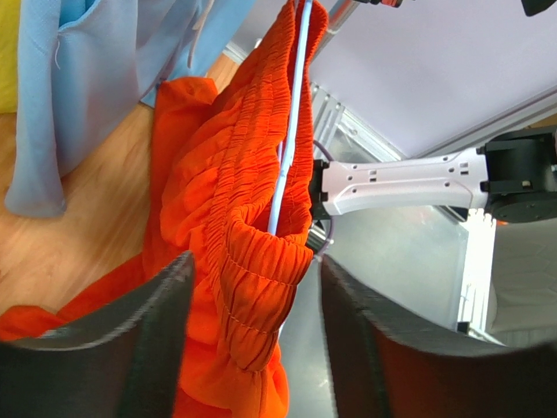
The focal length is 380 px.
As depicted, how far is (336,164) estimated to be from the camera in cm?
51.6

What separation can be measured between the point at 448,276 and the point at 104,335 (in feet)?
2.85

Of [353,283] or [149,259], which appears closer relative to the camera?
[353,283]

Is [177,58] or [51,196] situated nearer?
[51,196]

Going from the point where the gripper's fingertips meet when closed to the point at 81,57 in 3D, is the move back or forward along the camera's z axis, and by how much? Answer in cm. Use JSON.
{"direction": "forward", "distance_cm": 11.5}

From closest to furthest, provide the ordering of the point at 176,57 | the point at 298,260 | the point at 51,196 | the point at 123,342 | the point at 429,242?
the point at 123,342
the point at 298,260
the point at 51,196
the point at 176,57
the point at 429,242

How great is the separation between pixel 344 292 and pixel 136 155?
1.691 ft

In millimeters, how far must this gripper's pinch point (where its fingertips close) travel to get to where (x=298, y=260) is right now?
41

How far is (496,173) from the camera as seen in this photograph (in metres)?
0.43

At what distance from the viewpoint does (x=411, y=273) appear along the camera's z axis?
774 mm

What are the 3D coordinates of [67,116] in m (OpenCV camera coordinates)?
(-0.189, -0.082, 0.325)

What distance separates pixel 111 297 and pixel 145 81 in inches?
11.32

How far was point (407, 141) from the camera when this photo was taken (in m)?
0.82

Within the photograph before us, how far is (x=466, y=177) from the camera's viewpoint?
1.470 feet

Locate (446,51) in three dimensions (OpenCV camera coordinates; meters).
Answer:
(0.279, -0.262, 0.642)

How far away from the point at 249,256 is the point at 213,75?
0.56m

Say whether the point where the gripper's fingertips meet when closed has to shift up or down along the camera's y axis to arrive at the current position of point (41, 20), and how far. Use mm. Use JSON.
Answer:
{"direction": "up", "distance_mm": 138}

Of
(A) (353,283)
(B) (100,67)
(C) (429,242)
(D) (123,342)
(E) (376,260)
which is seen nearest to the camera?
(D) (123,342)

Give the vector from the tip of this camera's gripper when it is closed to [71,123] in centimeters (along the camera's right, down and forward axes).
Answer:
(-18.3, -10.0, 18.9)

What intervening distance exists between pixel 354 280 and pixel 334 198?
39.3cm

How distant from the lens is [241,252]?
0.19 meters

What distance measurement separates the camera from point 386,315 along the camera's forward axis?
0.09 meters

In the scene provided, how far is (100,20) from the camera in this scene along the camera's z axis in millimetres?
244

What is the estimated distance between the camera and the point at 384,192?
0.48 meters

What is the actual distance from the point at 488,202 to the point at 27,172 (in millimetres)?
492

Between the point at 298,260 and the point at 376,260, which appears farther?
the point at 376,260

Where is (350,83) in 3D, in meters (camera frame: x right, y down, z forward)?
(0.143, -0.249, 0.760)
